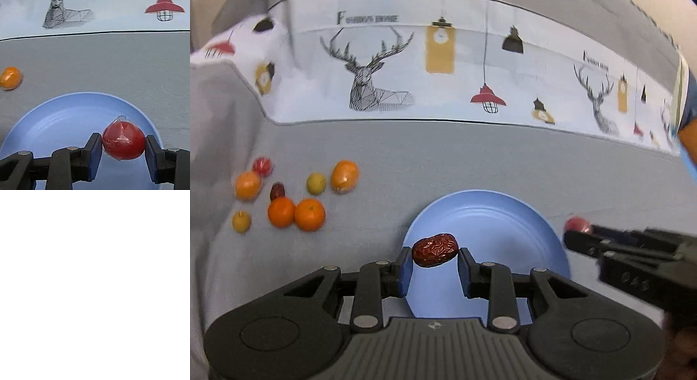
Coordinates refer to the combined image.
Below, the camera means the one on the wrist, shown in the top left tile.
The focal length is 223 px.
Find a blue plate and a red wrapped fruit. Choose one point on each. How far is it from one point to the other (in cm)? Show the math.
Blue plate: at (55, 126), depth ≈ 28.7 cm
Red wrapped fruit: at (123, 140), depth ≈ 13.6 cm
Difference in the image plane ≈ 9.5 cm
Depth difference = 28.7 - 13.6 = 15.1 cm
Straight-line distance = √(difference in the image plane² + depth difference²) = √(9.5² + 15.1²) = 17.8 cm
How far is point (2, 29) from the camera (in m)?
0.494
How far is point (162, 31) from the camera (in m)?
0.410
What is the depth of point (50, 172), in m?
0.075
